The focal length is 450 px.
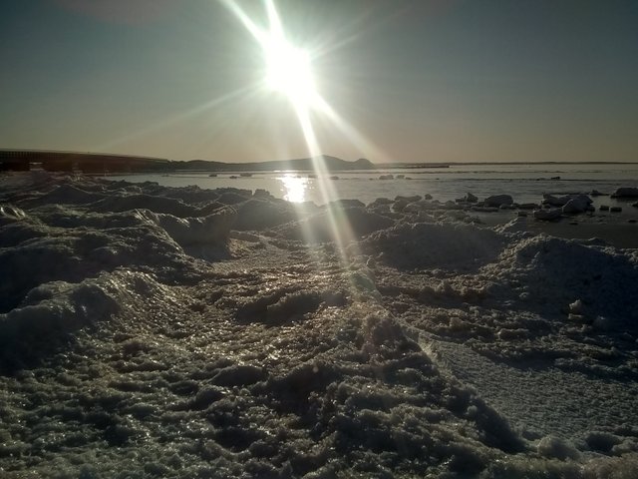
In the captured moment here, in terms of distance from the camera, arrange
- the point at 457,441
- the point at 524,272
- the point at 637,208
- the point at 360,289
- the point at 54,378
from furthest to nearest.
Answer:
the point at 637,208
the point at 524,272
the point at 360,289
the point at 54,378
the point at 457,441

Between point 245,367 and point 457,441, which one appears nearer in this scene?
point 457,441

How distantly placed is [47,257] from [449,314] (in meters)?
5.36

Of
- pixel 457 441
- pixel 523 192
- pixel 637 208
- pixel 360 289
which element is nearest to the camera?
pixel 457 441

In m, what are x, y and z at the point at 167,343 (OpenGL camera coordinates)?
(-1.45, -1.00, -4.27)

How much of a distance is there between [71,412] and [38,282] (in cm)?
313

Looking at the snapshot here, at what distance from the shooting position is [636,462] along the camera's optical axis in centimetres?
267

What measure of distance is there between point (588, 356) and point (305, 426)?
11.1 feet

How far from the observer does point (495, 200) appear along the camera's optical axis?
2322 centimetres

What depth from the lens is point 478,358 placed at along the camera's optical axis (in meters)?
4.49

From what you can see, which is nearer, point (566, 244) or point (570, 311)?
point (570, 311)

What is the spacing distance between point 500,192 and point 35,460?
32841 mm

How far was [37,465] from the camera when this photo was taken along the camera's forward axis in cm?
250

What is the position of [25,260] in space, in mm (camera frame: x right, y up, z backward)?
(-3808, -278, -5777)

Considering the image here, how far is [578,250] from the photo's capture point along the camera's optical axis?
7281mm

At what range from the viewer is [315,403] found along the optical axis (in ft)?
10.4

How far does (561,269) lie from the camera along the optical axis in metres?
7.04

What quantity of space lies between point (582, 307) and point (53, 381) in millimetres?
6177

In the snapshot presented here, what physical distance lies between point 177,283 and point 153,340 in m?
2.13

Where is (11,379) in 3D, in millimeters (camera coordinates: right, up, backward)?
(-2320, -1056, -3359)

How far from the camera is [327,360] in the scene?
360cm

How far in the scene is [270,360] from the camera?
3812 millimetres
